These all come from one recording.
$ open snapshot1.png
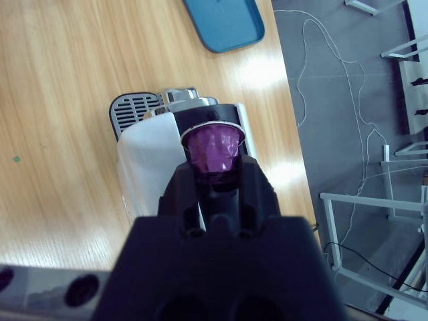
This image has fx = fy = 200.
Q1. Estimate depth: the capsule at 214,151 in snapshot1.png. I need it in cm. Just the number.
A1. 11.3

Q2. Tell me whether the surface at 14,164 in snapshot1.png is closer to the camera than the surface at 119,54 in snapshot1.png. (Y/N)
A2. Y

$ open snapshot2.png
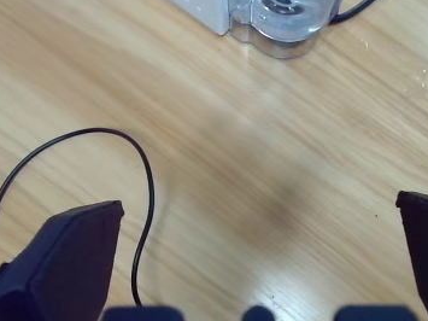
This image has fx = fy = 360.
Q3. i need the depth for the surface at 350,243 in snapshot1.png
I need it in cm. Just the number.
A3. 181.0

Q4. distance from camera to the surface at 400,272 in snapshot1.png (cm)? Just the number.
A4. 241.4

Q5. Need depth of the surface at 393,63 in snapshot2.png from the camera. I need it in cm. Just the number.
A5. 31.2

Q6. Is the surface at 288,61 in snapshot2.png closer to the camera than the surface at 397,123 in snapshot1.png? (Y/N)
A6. Y

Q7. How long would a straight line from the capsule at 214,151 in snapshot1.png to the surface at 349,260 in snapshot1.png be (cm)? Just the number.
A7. 222.7

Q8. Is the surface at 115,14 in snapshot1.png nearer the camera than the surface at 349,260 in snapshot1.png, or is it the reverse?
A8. surface at 115,14 in snapshot1.png

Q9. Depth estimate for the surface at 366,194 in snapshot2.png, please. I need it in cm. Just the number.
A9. 28.3

